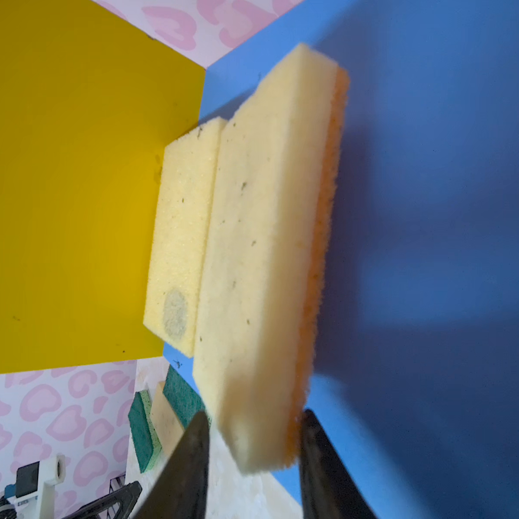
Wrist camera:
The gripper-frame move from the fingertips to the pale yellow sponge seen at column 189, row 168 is three centimetres to the left, six centimetres up and eleven centimetres forward.
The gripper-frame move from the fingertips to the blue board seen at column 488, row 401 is six centimetres to the right, three centimetres up and one centimetre back.
